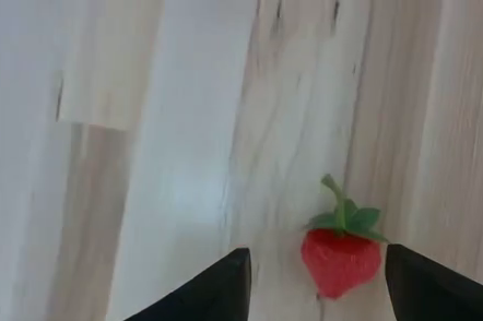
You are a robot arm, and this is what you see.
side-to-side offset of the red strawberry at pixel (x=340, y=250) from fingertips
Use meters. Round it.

right 0.01

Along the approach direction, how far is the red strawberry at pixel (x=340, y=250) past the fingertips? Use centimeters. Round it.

3

